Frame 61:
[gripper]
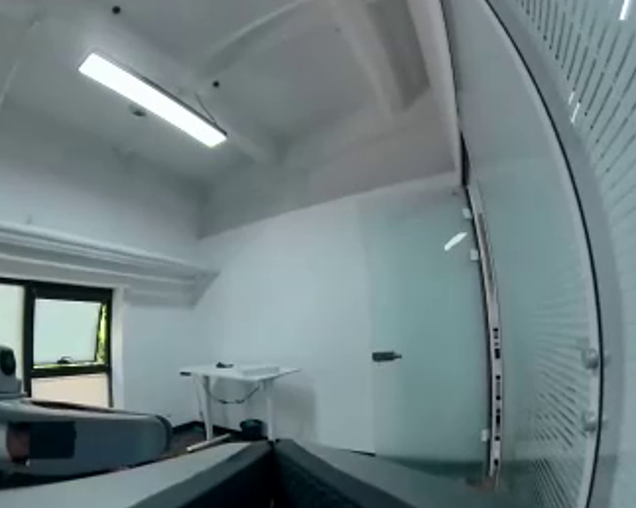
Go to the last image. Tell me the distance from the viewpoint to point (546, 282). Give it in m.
0.65 metres.
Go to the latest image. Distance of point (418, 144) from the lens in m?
2.76 metres.
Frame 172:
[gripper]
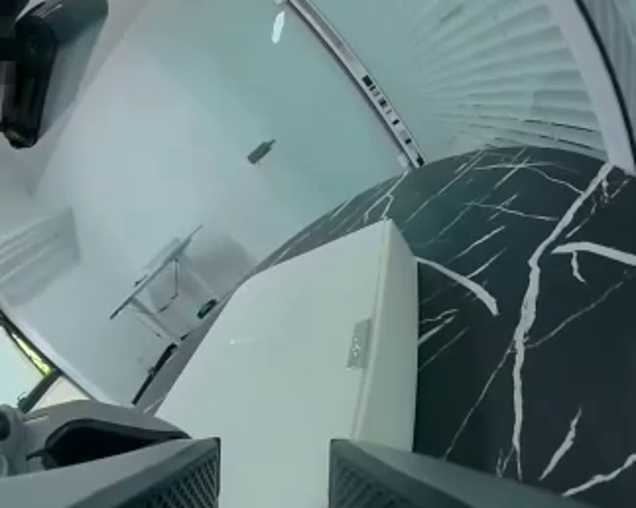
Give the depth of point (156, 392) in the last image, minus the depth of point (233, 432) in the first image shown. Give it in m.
-2.50 metres.
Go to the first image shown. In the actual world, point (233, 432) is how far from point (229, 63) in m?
3.66 metres.
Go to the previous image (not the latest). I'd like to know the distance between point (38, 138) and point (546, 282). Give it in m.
3.60 metres.
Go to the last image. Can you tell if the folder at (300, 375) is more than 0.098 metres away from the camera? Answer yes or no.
Yes.
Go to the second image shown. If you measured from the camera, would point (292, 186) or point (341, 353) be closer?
Point (341, 353).
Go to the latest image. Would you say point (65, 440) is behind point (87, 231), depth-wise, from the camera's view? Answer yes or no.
No.
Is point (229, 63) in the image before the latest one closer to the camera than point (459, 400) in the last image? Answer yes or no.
No.
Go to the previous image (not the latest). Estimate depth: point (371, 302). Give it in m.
2.48 metres.
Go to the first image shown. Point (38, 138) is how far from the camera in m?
2.03 metres.
